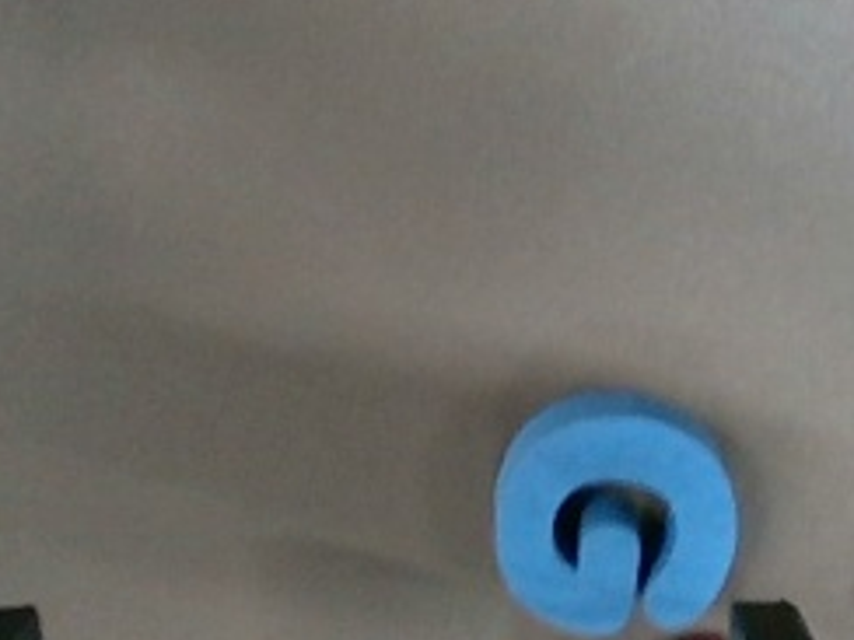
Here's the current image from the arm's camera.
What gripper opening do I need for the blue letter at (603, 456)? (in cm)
about 3.2 centimeters
